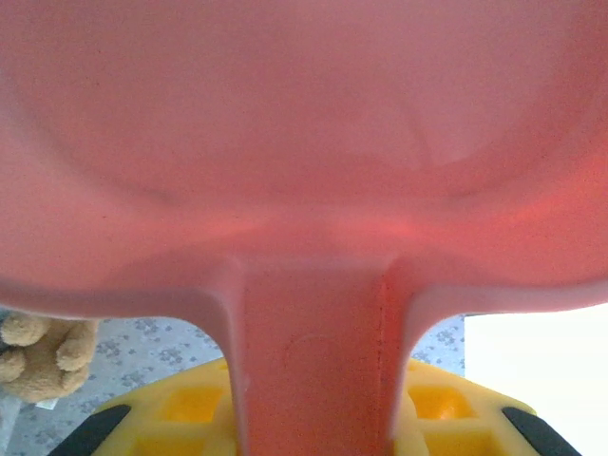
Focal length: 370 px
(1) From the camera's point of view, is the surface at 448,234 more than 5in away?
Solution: No.
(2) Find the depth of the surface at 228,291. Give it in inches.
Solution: 2.1
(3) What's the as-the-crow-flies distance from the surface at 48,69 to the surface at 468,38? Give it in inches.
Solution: 3.3
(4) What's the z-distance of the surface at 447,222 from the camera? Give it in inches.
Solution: 2.9
